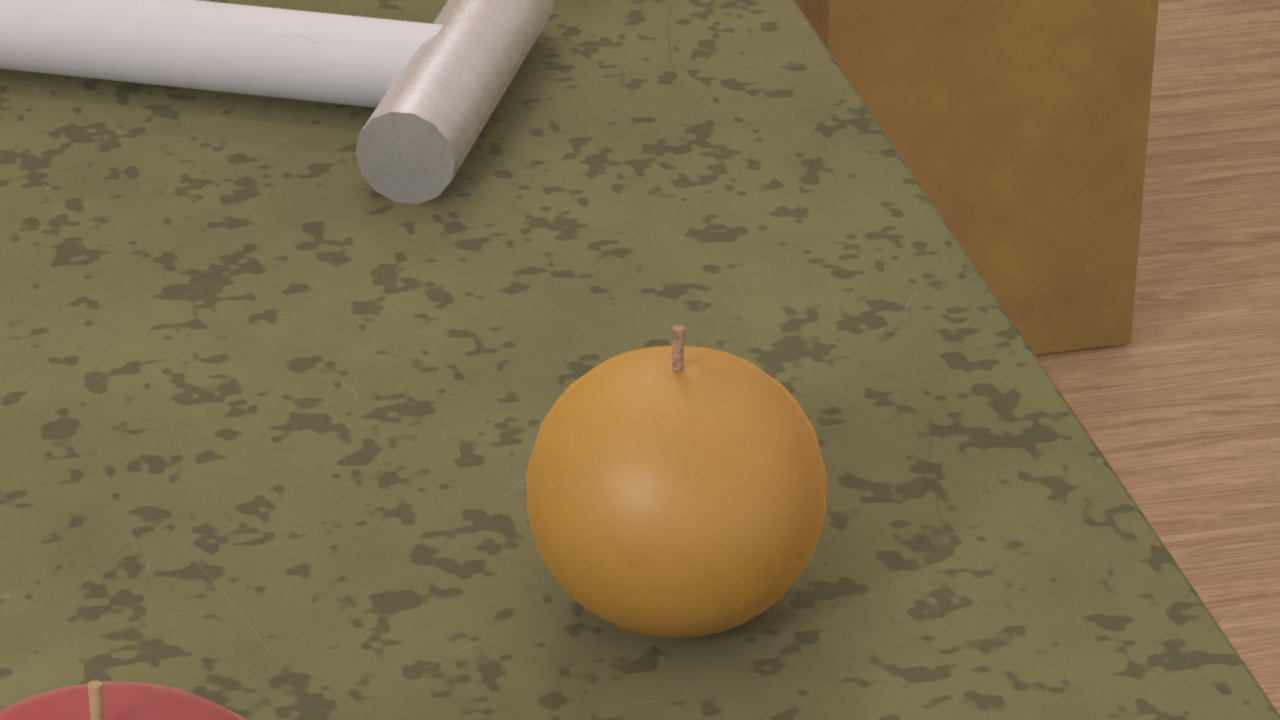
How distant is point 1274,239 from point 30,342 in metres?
1.728

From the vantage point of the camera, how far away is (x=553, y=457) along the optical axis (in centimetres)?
78.5

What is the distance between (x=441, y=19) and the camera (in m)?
1.028

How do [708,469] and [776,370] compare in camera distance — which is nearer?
[708,469]

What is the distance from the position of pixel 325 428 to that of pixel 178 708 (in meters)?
0.233

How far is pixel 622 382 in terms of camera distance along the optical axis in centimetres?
78.6

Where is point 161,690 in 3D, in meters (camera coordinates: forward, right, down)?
(0.663, -0.085, 0.059)

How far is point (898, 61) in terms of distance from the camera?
226.7 centimetres

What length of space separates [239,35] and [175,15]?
20mm

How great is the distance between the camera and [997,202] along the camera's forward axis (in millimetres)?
2332

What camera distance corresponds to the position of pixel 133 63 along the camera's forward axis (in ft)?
3.387

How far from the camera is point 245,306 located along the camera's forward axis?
0.935 m

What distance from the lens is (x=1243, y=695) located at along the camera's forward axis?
78.8cm

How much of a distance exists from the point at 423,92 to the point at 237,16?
2.92 inches

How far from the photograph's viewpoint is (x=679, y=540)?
77.1cm

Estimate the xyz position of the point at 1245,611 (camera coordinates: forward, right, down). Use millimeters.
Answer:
(2141, 347, 144)

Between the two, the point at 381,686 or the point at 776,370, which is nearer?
the point at 381,686

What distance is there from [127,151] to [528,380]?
0.167m

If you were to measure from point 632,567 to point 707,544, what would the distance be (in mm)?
17

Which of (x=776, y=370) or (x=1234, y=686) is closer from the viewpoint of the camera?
(x=1234, y=686)

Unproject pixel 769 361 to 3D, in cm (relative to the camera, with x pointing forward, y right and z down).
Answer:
(91.2, 3.2, 0.0)
